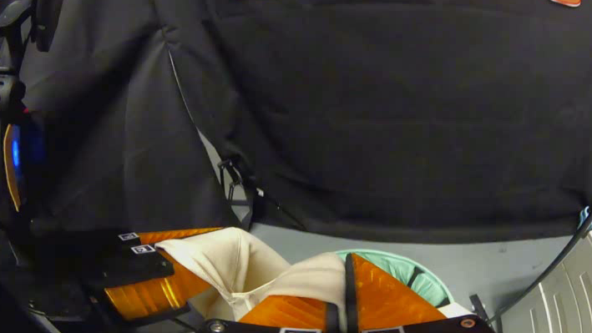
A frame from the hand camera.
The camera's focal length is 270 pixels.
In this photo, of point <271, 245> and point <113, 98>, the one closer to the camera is point <113, 98>.
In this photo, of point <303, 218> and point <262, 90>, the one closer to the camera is point <262, 90>.
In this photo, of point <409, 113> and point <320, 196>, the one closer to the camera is point <409, 113>.
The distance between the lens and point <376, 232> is 104 cm.
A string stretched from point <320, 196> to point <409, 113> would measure 50 cm.
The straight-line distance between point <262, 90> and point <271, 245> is 77 cm.
